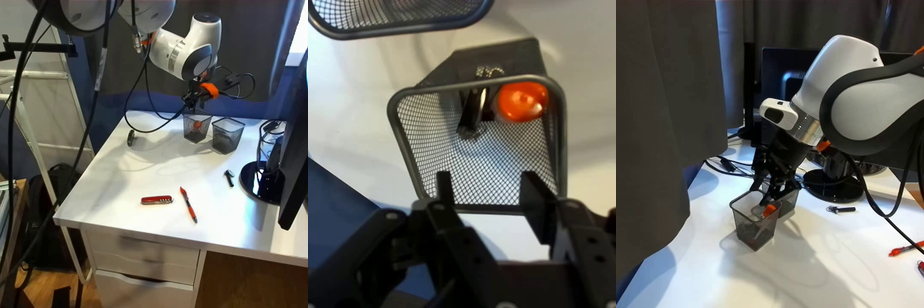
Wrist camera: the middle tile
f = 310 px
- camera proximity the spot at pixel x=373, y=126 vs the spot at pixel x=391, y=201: The spot at pixel x=373, y=126.
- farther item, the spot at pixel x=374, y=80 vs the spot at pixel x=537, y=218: The spot at pixel x=374, y=80.
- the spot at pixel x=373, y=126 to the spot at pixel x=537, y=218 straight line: 23.5cm.
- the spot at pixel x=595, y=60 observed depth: 26.1cm.
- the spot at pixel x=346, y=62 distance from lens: 29.6cm.
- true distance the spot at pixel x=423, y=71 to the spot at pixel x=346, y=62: 7.8cm.
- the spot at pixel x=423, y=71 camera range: 28.8cm.
